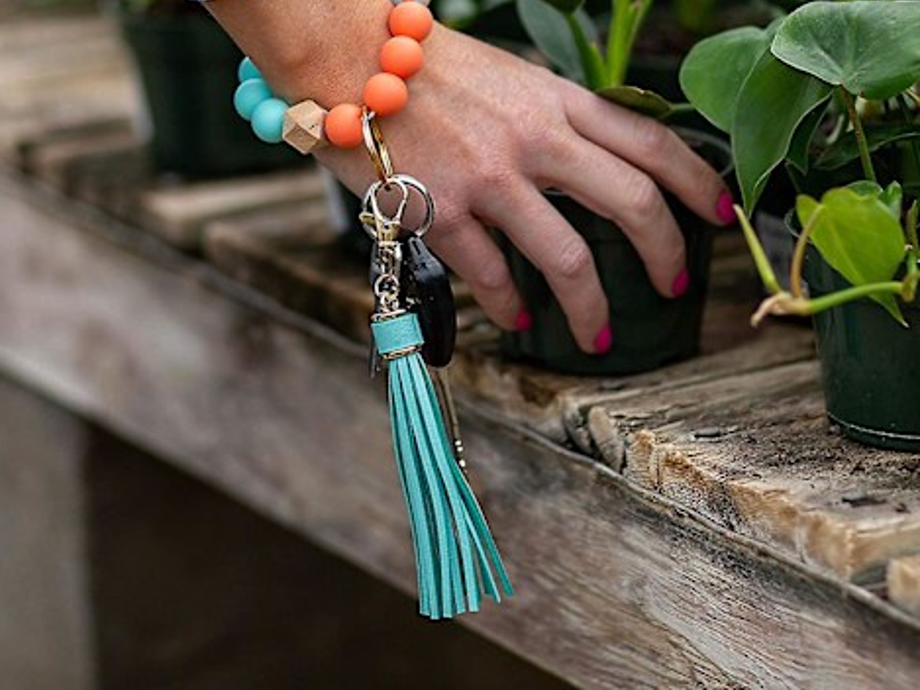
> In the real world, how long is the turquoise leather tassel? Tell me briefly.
Around 10.9 centimeters, longest side.
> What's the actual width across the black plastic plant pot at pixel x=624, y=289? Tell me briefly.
Around 10.8 centimeters across.
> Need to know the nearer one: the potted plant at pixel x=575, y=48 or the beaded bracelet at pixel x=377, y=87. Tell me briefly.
The nearer one is the beaded bracelet.
